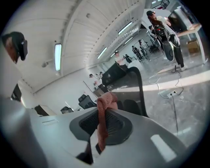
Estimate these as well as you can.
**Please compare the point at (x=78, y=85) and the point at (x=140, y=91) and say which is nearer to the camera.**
point at (x=140, y=91)

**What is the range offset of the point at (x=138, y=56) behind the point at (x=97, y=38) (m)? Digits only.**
1.65

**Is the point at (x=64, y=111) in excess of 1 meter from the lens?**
Yep

